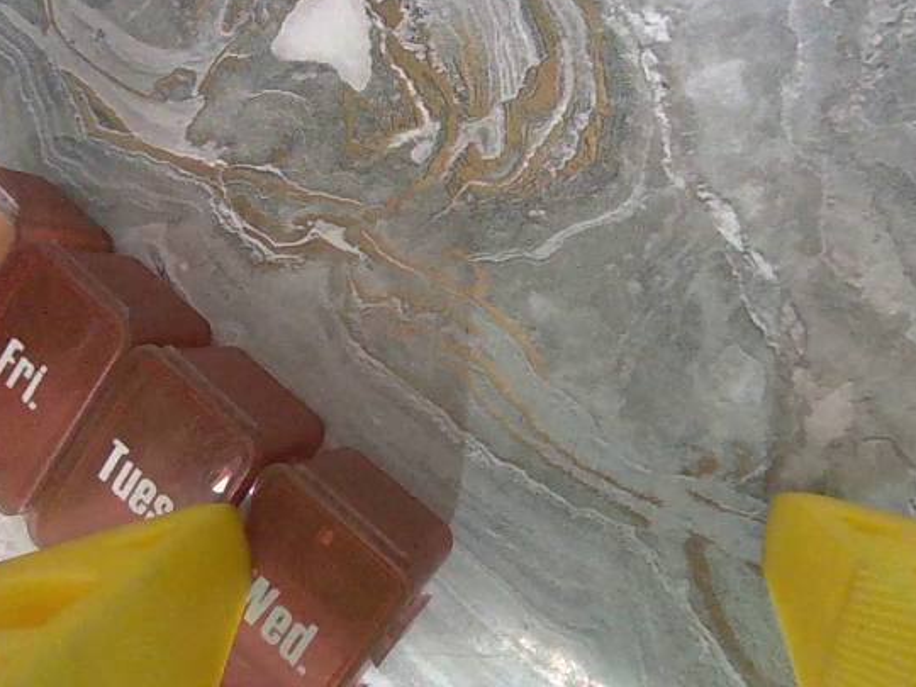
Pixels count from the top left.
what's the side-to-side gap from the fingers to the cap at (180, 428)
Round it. 5 cm left.
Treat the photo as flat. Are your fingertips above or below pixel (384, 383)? Below.
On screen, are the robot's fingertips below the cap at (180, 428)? Yes.
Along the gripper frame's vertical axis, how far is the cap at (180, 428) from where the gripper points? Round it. 1 cm up.
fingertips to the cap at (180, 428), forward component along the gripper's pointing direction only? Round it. 1 cm.
